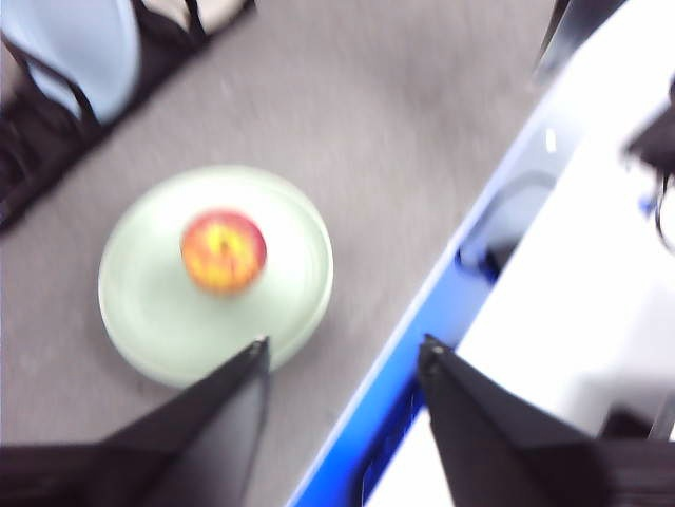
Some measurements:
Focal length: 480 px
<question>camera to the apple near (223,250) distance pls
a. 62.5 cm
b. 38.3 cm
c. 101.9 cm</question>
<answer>b. 38.3 cm</answer>
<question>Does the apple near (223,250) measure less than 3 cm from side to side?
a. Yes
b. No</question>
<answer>b. No</answer>
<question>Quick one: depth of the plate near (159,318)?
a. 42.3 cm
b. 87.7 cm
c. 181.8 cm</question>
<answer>a. 42.3 cm</answer>
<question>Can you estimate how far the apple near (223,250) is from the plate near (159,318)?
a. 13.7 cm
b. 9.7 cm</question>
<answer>b. 9.7 cm</answer>
